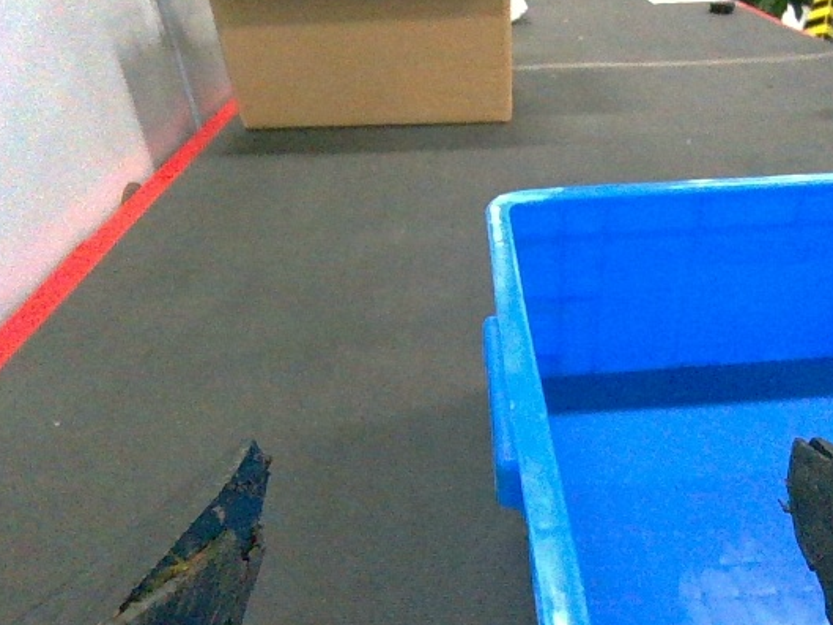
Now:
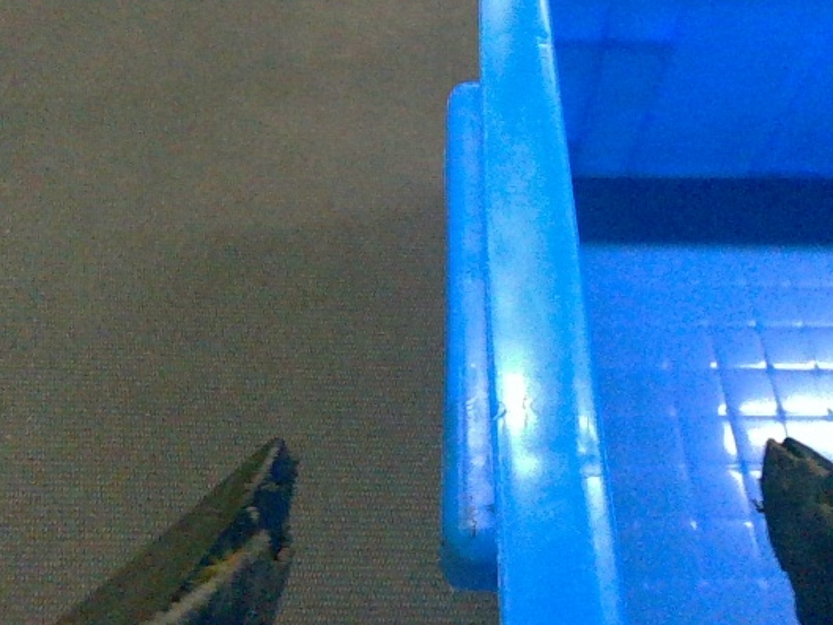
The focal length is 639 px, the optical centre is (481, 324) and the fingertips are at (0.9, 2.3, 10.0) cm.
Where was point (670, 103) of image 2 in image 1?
[606, 328]
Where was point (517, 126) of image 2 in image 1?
[514, 329]
